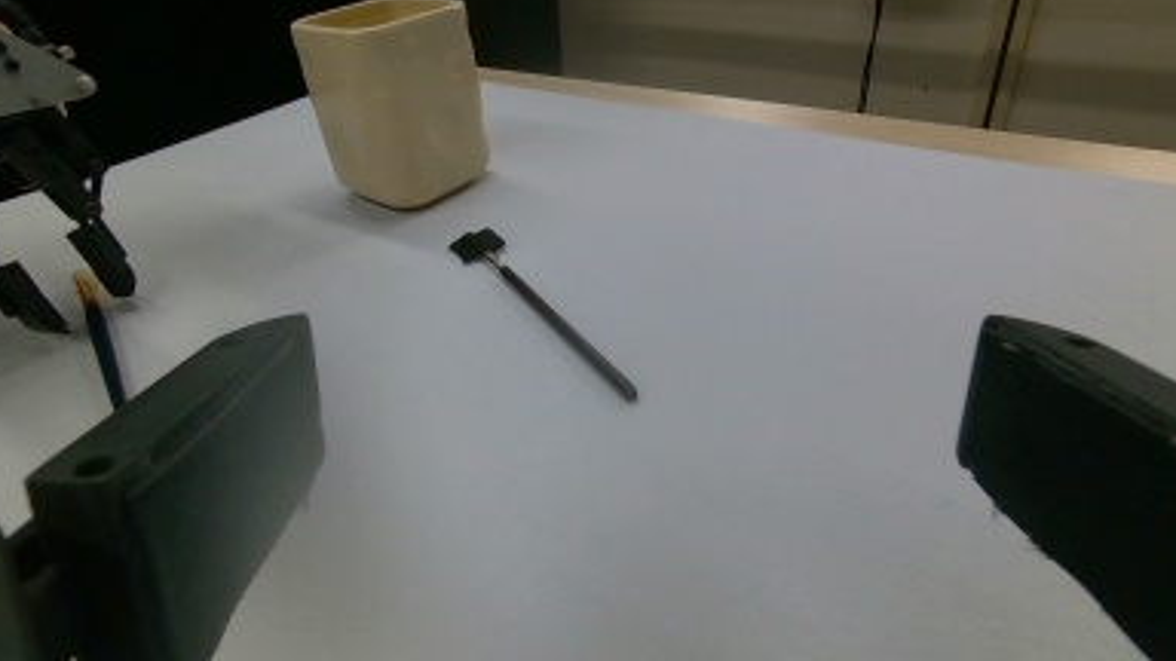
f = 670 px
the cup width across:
9.6 cm
